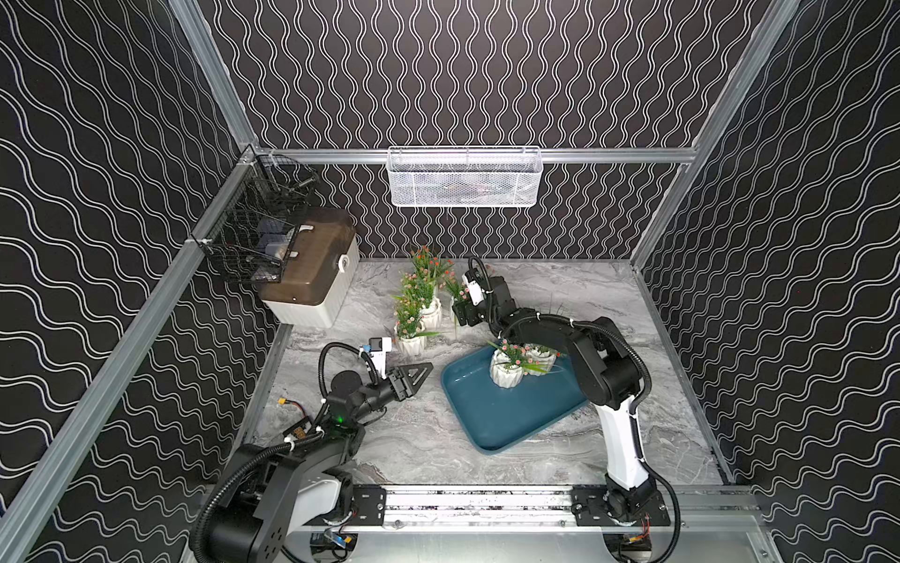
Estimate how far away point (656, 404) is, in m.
0.906
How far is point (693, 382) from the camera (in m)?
0.985
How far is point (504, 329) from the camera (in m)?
0.782
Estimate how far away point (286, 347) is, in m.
1.017
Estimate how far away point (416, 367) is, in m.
0.754
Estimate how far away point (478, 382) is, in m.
0.933
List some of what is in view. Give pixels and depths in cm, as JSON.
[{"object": "brown storage box lid", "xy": [328, 232], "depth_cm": 101.1}]
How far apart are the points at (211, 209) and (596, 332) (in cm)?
84.9
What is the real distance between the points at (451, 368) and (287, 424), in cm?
43.3
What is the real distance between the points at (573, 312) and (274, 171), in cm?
97.2
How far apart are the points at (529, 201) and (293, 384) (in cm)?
79.7
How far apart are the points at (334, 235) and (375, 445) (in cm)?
58.3
